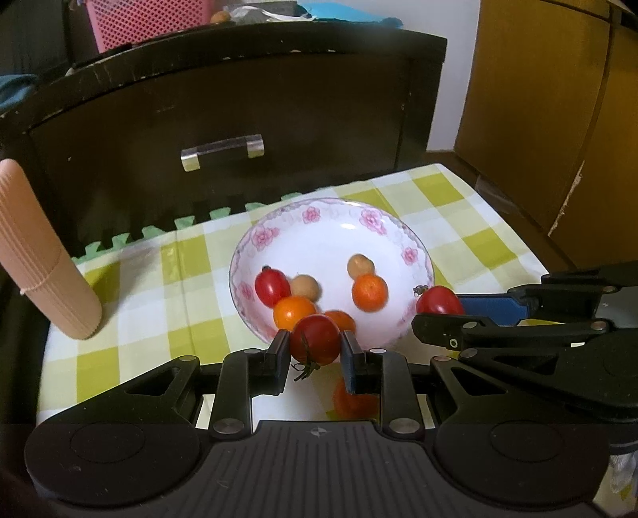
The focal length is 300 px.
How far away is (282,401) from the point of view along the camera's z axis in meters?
0.220

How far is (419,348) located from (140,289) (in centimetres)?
28.8

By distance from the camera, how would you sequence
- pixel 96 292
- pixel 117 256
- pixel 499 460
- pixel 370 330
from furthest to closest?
pixel 117 256 → pixel 96 292 → pixel 370 330 → pixel 499 460

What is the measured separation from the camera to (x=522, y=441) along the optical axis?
0.046 meters

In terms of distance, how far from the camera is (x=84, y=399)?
7.69 inches

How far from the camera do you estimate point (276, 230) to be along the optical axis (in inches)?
12.12

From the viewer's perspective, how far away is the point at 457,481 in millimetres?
41

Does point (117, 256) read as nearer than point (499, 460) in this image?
No

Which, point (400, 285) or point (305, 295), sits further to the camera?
point (400, 285)

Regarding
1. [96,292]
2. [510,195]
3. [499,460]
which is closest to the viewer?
[499,460]

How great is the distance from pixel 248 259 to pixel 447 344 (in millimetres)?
197

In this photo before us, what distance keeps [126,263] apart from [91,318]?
0.089m

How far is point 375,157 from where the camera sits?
379 mm

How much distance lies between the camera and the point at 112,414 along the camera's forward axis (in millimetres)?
55

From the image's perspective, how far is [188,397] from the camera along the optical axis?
7.7 cm

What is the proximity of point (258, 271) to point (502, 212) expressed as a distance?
80.0 centimetres

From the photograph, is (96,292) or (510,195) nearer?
(96,292)

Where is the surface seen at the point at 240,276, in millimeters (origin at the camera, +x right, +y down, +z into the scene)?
(-70, 6, 263)

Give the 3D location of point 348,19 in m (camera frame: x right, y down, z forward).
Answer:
(0.046, -0.378, 0.330)

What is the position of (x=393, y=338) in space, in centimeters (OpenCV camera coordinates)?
(5.9, 5.4, 22.7)

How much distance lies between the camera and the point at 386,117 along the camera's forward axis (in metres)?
0.335

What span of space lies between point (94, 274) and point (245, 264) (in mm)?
204

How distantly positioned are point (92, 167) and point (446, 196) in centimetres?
45.1
